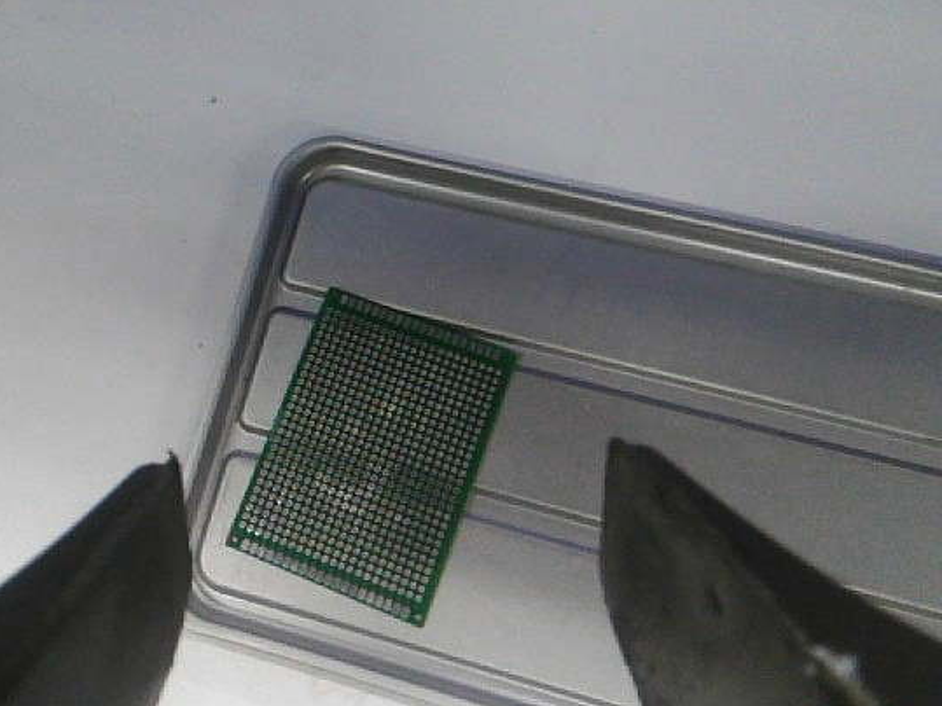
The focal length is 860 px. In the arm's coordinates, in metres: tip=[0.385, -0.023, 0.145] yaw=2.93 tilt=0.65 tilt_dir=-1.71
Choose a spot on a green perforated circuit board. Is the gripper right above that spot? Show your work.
Green perforated circuit board: pixel (369, 462)
Where the gripper would land: (422, 528)
Offset right in the image ~ -0.014 m
Offset up in the image ~ 0.018 m
Image right, in the arm's axes = (cos(yaw), sin(yaw)) = (cos(2.93), sin(2.93)) = (-0.978, 0.210)
Image up, in the arm's axes = (-sin(yaw), cos(yaw)) = (-0.210, -0.978)
Move = offset right * image right + offset up * image up = -0.014 * (-0.978, 0.210) + 0.018 * (-0.210, -0.978) = (0.010, -0.021) m
Target = tip + move = (0.385, -0.023) + (0.010, -0.021) = (0.395, -0.044) m
Distance to move = sqrt(0.010**2 + (-0.021)**2) = 0.023 m
Lined up (within 0.02 m)? 0.023 >= 0.02, so no
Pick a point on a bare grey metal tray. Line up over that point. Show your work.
Bare grey metal tray: pixel (764, 355)
Where the gripper would land: (422, 528)
Offset right in the image ~ 0.099 m
Offset up in the image ~ 0.046 m
Image right, in the arm's axes = (cos(yaw), sin(yaw)) = (cos(2.93), sin(2.93)) = (-0.978, 0.210)
Image up, in the arm's axes = (-sin(yaw), cos(yaw)) = (-0.210, -0.978)
Move = offset right * image right + offset up * image up = 0.099 * (-0.978, 0.210) + 0.046 * (-0.210, -0.978) = (-0.106, -0.024) m
Target = tip + move = (0.385, -0.023) + (-0.106, -0.024) = (0.279, -0.047) m
Distance to move = sqrt((-0.106)**2 + (-0.024)**2) = 0.109 m
Lined up before the move (within 0.02 m)? 0.109 >= 0.02, so no
